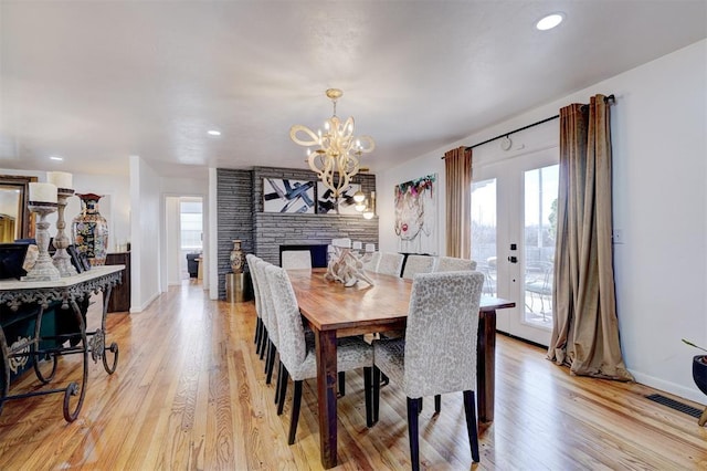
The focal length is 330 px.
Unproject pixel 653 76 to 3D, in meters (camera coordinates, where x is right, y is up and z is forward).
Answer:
(2.25, 1.19, 2.48)

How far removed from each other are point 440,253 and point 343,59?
325 centimetres

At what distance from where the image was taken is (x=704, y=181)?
7.32 feet

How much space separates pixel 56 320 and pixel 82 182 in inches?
177

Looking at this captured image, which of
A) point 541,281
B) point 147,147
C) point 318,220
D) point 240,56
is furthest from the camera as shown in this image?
point 318,220

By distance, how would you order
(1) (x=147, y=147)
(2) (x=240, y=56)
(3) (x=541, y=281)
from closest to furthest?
(2) (x=240, y=56), (3) (x=541, y=281), (1) (x=147, y=147)

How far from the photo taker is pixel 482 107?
10.9 feet

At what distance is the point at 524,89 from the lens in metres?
2.89

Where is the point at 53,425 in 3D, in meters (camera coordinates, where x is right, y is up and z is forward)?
(-1.88, -1.19, 2.07)

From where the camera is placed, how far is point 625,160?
265 cm

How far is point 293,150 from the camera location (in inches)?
192

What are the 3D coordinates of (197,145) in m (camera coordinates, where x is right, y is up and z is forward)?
(-2.15, 1.24, 4.54)

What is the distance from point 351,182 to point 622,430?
5333 mm

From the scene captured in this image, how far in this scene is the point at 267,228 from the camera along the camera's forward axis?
19.4 ft

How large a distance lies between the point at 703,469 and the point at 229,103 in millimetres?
4033

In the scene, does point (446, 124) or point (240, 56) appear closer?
point (240, 56)

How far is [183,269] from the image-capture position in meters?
10.9

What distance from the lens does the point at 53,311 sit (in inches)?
123

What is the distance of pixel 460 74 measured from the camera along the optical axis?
2.61 meters

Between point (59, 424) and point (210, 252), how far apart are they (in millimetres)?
4596

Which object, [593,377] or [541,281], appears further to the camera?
[541,281]

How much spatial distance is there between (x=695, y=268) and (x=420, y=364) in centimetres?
219

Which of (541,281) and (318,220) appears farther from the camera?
(318,220)
